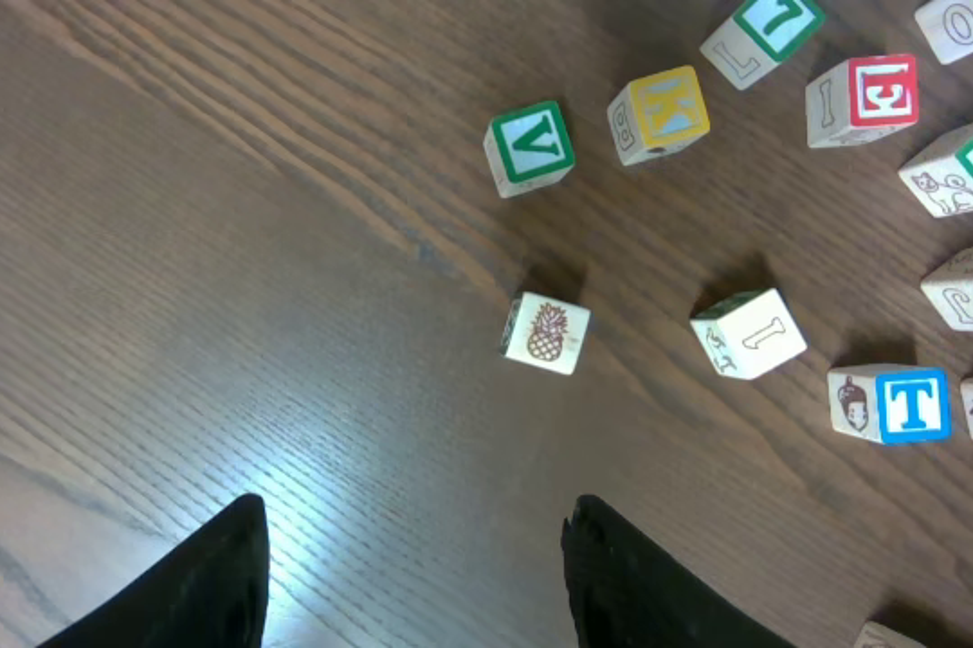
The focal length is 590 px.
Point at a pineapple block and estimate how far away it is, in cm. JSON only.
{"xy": [545, 330], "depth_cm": 25.2}
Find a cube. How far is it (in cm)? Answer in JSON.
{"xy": [745, 330], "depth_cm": 25.0}
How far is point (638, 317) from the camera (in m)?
0.281
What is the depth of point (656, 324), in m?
0.281
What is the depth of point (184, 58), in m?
0.285
